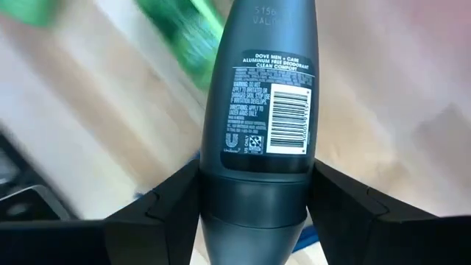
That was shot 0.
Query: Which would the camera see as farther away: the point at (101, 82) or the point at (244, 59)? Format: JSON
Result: {"estimate": "point at (101, 82)"}
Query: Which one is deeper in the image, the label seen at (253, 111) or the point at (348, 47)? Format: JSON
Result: {"estimate": "point at (348, 47)"}
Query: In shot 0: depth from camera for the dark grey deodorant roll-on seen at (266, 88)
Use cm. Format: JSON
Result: {"estimate_cm": 8.0}
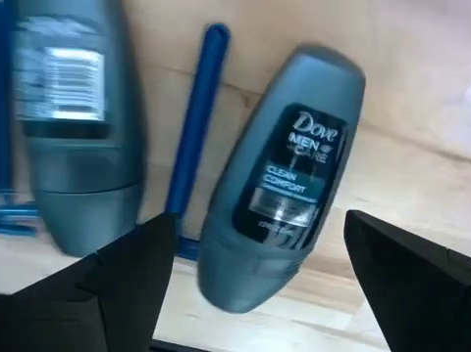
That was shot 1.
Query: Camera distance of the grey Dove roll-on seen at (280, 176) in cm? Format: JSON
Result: {"estimate_cm": 11.4}
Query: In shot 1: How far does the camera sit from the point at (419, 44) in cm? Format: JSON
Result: {"estimate_cm": 11.8}
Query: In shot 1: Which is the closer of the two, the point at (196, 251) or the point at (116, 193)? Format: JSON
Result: {"estimate": "point at (116, 193)"}
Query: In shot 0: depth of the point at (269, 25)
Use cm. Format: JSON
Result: {"estimate_cm": 8.1}
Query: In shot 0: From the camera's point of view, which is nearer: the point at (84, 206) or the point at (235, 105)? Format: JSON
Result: {"estimate": "point at (235, 105)"}
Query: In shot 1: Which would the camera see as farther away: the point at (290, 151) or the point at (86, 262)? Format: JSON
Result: {"estimate": "point at (290, 151)"}
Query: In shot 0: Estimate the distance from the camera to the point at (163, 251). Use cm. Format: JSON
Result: {"estimate_cm": 6.0}
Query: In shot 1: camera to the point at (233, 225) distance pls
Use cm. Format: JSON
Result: {"estimate_cm": 12.0}
